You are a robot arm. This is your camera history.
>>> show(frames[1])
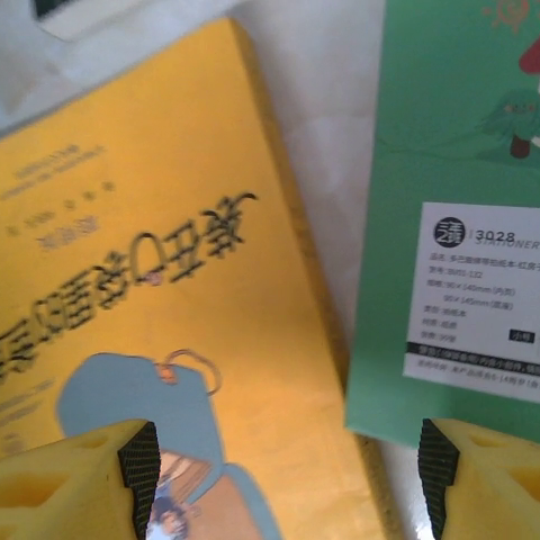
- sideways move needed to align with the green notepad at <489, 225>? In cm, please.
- 4.5cm to the right, roughly.
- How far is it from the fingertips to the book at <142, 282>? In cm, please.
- Estimated at 7.1cm.
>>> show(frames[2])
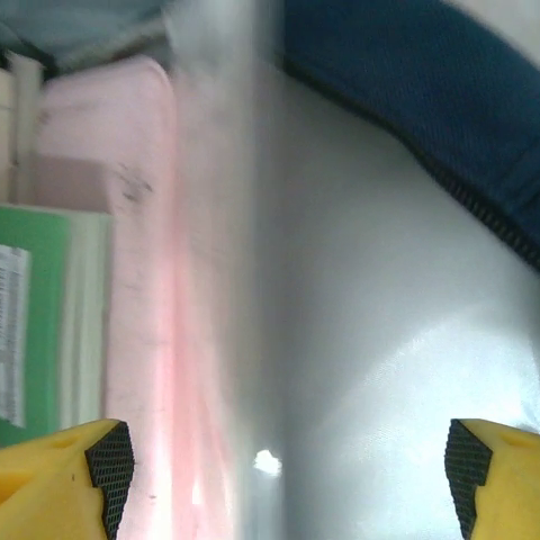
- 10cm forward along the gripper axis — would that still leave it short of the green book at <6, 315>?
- no
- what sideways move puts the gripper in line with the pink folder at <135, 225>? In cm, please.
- Estimate: 5.8cm to the left.
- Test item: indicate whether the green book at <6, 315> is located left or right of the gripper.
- Left!
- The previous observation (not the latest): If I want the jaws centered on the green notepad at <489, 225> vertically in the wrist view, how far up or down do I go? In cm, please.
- Nudge it 3.9cm up.
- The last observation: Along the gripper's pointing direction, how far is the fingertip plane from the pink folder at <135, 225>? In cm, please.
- 9.2cm or so.
